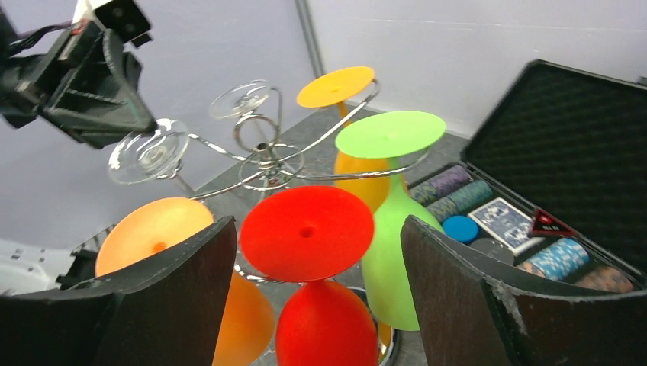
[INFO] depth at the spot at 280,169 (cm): 26.9
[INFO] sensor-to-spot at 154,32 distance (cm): 72.7
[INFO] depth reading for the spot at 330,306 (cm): 22.1
